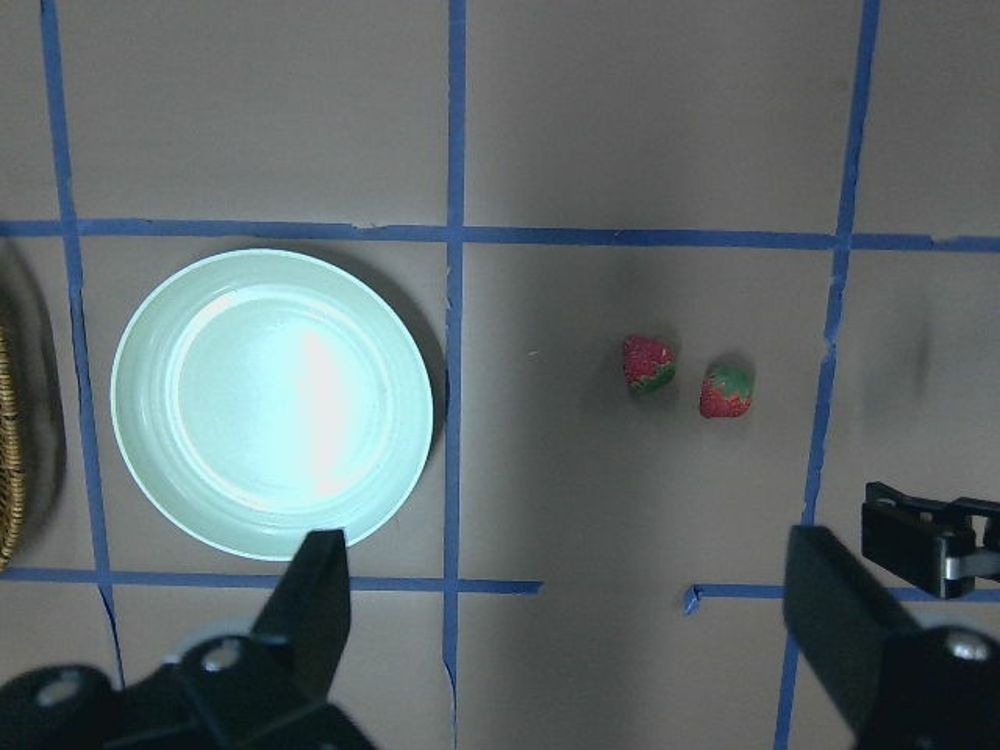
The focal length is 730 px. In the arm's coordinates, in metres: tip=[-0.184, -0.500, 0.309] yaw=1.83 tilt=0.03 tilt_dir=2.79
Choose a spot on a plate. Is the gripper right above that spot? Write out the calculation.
Plate: pixel (272, 407)
Spot straight below the gripper: (535, 344)
Gap right in the picture ≈ -0.168 m
Gap up in the picture ≈ -0.037 m
Picture right, in the arm's axes = (cos(yaw), sin(yaw)) = (cos(1.83), sin(1.83)) = (-0.256, 0.967)
Picture up, in the arm's axes = (-sin(yaw), cos(yaw)) = (-0.967, -0.256)
Move = gap right × picture right + gap up × picture up = -0.168 × (-0.256, 0.967) + (-0.037) × (-0.967, -0.256) = (0.079, -0.153) m
Target = tip + move = (-0.184, -0.500) + (0.079, -0.153) = (-0.105, -0.653) m
Distance to move = √(0.079² + (-0.153)²) = 0.172 m
Lined up (within 0.02 m)? 0.172 ≥ 0.02, so no
